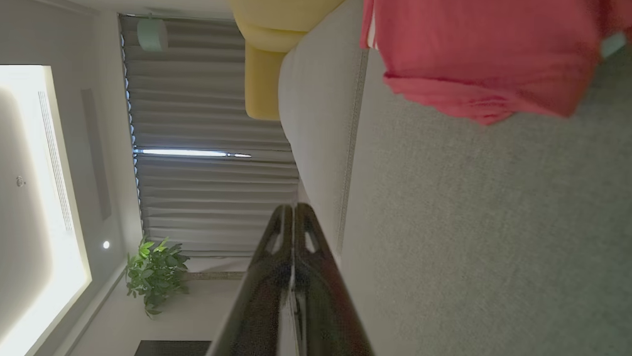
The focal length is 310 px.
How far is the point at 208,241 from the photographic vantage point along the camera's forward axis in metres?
4.03

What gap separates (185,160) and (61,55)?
61.39 inches

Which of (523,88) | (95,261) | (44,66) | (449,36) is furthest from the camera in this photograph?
(95,261)

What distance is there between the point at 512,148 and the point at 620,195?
4.9 cm

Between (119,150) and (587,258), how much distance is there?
13.552ft

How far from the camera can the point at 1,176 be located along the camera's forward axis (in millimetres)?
2160

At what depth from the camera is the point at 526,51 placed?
0.12m

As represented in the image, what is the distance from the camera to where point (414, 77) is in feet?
0.54

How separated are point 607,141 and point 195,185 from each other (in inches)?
157.43

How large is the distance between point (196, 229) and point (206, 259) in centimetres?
46.0

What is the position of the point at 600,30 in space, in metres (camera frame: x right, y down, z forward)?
(0.088, -0.046, 0.100)

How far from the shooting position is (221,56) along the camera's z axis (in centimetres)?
335.7

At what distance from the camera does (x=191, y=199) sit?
3.82m

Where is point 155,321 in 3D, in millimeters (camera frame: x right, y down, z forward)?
(-1643, 1467, 2976)

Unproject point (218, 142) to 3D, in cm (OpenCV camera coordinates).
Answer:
(-117.3, -42.7, 364.1)

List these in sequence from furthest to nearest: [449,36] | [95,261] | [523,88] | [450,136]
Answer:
[95,261] → [450,136] → [449,36] → [523,88]

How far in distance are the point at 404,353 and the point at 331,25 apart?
0.66 m

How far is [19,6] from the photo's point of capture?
2069 millimetres

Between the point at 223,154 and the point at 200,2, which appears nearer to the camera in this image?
the point at 200,2

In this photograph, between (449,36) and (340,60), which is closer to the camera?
(449,36)

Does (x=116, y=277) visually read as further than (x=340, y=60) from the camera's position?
Yes

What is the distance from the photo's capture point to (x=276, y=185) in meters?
3.92

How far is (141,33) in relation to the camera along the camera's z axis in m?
2.71
